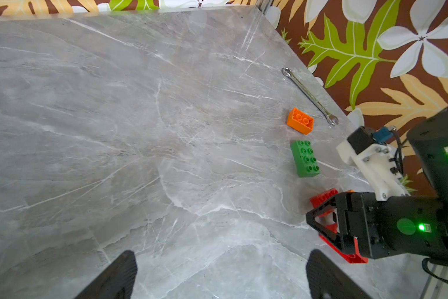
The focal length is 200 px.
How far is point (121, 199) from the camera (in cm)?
25.7
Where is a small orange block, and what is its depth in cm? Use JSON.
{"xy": [299, 120], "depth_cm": 40.2}
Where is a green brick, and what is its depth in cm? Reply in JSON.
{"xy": [303, 153], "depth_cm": 36.7}
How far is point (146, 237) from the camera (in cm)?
24.7
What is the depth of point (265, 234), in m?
0.30
